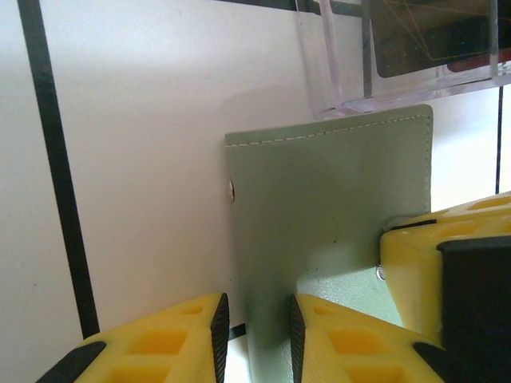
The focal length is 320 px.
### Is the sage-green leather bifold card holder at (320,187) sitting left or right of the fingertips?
The sage-green leather bifold card holder at (320,187) is positioned to the gripper's right.

